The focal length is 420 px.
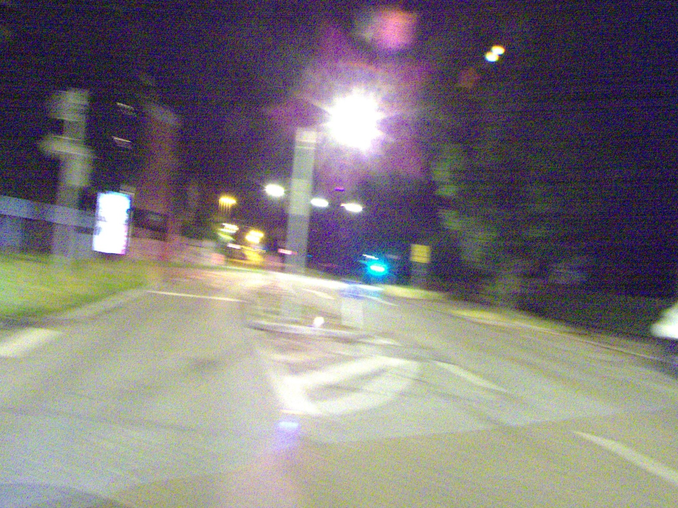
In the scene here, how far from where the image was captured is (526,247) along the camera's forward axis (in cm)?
1522

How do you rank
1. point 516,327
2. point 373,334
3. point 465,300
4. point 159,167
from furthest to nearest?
point 159,167, point 465,300, point 516,327, point 373,334

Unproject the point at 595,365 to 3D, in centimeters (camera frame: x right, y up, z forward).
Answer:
(530, -223, 884)

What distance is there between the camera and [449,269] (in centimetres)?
3168

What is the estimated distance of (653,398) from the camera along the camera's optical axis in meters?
6.55

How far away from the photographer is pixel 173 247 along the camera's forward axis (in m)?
35.5

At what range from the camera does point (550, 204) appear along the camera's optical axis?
527 inches

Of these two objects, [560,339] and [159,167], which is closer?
[560,339]

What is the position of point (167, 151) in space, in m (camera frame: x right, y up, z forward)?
(-16.39, 9.37, 39.49)

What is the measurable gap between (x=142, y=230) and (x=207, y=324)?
28429 mm

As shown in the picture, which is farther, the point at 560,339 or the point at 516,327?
the point at 516,327

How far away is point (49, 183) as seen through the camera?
18.2m

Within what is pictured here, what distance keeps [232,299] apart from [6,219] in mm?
23028

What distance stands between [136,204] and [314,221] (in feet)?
103

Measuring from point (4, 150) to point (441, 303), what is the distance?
1945 centimetres

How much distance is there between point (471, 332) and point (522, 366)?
14.1 feet

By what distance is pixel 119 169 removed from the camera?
19.1m

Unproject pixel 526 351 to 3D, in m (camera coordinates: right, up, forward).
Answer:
(4.23, -2.13, 9.55)

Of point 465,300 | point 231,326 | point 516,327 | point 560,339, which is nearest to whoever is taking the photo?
point 231,326

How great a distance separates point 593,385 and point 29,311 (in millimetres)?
9020

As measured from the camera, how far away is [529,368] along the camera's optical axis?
292 inches

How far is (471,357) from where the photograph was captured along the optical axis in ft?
25.9

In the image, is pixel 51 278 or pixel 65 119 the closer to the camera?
pixel 51 278
